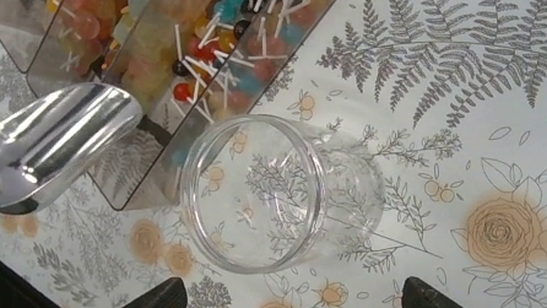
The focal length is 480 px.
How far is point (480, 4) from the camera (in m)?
0.276
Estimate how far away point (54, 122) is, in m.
0.286
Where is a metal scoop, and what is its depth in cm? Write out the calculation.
Position in the image: (20, 165)
Opposite edges: (5, 119), (55, 198)
Span in pixels = sqrt((55 - 5)^2 + (198 - 119)^2) = 93 px
Physical span ≈ 5.4 cm
Distance = focal length * physical span / span in pixels = 480 * 5.4 / 93 = 27.9 cm
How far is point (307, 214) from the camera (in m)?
0.233
